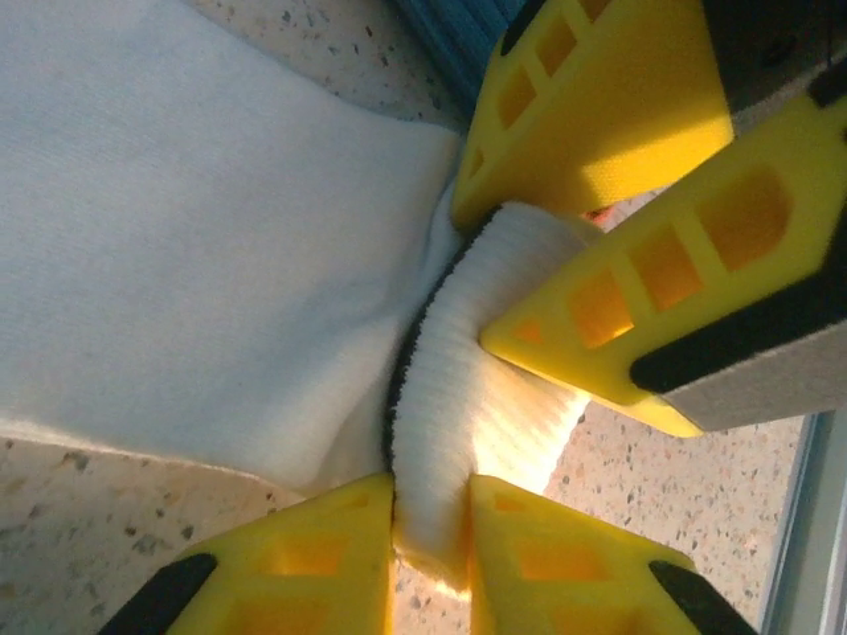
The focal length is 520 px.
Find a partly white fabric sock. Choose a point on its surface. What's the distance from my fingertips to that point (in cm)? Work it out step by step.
Where the fingertips would meet: pixel (430, 505), depth ≈ 9.3 cm
Partly white fabric sock: pixel (471, 416), depth ≈ 9.4 cm
Forward = object depth − fingertip depth = 9.4 − 9.3 = 0.1 cm
Right of the fingertips ≈ 0.8 cm
Down from the fingertips ≈ -1.6 cm
Straight-line distance = √(forward² + right² + down²) = √(0.1² + 0.8² + (-1.6)²) = 1.8 cm
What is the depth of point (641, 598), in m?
0.06
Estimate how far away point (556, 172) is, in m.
0.10
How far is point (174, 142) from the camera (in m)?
0.10
